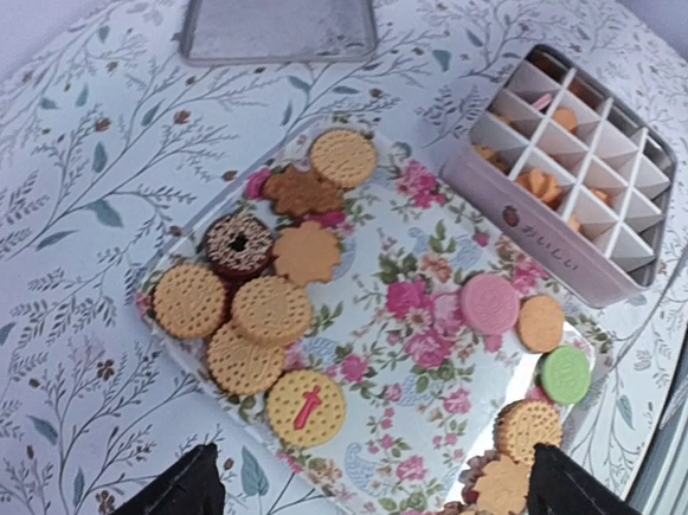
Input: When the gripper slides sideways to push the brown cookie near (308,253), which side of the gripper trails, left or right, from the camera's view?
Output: Right
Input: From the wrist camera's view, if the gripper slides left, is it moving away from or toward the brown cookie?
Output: Toward
